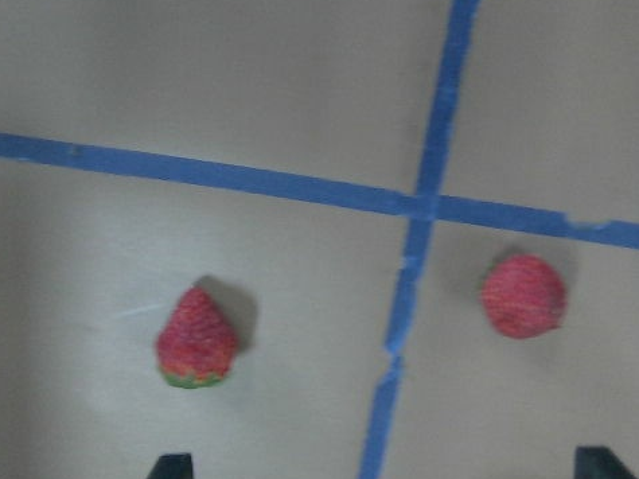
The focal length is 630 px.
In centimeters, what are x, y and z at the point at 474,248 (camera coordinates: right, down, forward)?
(6.0, 0.3, 24.1)

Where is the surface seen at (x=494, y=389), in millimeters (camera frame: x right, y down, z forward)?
(72, 62, 256)

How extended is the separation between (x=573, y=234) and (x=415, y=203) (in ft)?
0.202

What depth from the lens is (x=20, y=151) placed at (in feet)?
0.813

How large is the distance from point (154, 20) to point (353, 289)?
126 mm

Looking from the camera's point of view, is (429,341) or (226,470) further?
(226,470)

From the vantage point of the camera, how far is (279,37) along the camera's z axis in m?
0.228

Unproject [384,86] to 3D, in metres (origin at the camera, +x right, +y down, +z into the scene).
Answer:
(0.024, -0.056, 0.229)

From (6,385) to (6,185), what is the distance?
3.53 inches

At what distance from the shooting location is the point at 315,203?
9.54 inches

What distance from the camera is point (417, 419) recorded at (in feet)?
0.860

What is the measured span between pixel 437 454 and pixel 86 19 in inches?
8.78

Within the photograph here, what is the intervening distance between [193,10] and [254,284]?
4.20 inches

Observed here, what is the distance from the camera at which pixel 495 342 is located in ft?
0.821

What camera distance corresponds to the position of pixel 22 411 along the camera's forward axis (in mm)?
278

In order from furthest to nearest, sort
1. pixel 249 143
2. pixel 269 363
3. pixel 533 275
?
pixel 269 363 → pixel 249 143 → pixel 533 275

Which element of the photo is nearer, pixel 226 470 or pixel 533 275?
pixel 533 275

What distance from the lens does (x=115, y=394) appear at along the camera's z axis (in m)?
0.272

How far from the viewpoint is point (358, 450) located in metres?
0.268

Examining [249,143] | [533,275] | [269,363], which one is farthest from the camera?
[269,363]

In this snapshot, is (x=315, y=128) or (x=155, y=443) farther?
(x=155, y=443)

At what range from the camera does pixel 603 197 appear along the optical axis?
232 millimetres

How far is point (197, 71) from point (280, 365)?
0.400 ft
